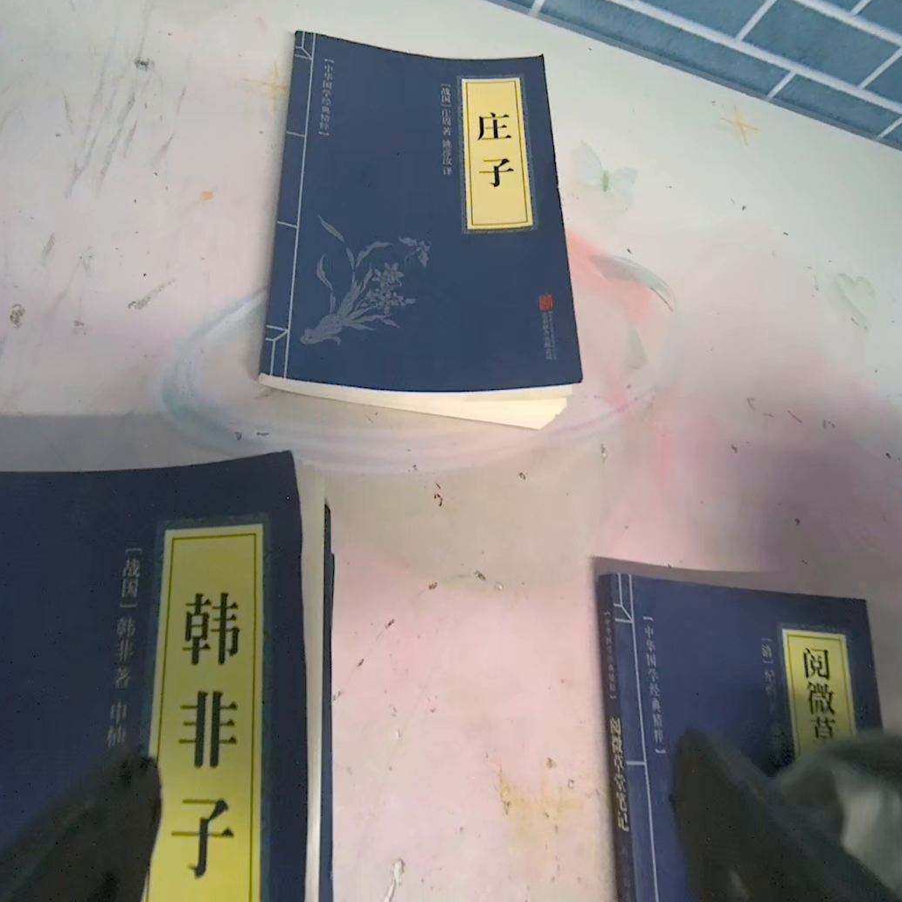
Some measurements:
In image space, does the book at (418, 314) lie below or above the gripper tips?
In the picture, the book at (418, 314) is above the gripper tips.
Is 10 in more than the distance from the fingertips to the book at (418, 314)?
yes
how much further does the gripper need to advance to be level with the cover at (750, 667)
About 12.0 cm along the axis.
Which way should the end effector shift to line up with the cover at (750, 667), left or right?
The cover at (750, 667)? right.
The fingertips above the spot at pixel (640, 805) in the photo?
Yes.
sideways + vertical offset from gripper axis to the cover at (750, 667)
The gripper should go 14.7 cm right and 12.1 cm down.
